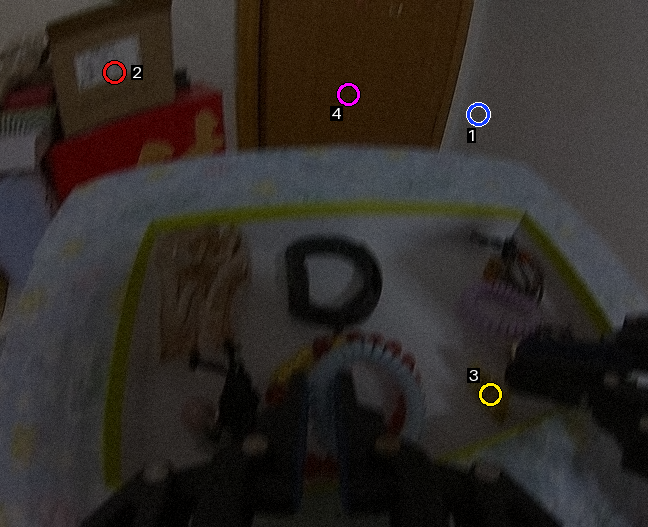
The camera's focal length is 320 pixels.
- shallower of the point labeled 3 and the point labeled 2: The point labeled 3
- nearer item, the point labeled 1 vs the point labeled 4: The point labeled 4
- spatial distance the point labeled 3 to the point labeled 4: 0.99 meters
